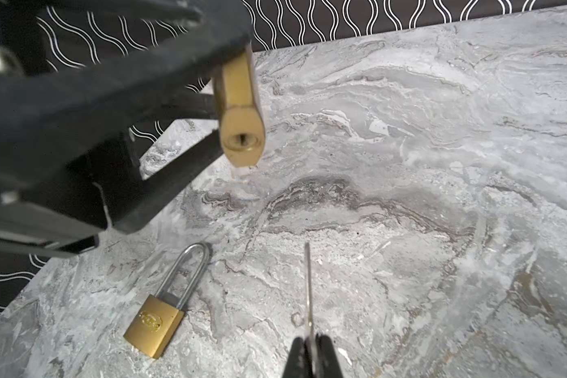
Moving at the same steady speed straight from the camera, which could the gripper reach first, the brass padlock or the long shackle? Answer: the brass padlock
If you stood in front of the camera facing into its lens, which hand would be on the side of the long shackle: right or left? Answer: right
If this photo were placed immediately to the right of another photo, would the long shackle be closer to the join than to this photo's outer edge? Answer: yes
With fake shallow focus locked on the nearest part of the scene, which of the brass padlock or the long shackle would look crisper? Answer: the brass padlock
